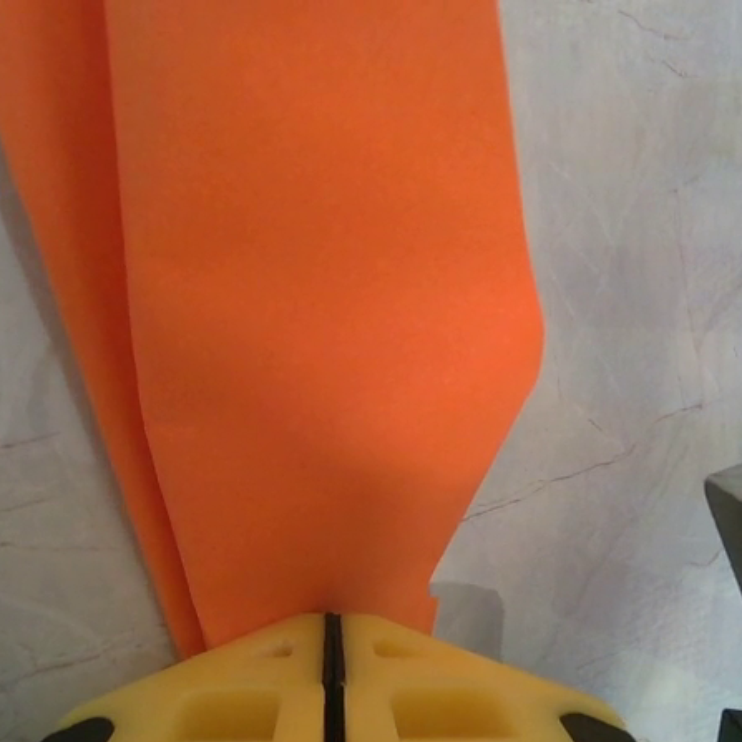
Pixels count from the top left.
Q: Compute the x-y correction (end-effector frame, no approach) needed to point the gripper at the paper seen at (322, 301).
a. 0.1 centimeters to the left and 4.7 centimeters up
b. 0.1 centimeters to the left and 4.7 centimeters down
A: a
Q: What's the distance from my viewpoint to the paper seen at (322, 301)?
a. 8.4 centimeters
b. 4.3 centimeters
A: a
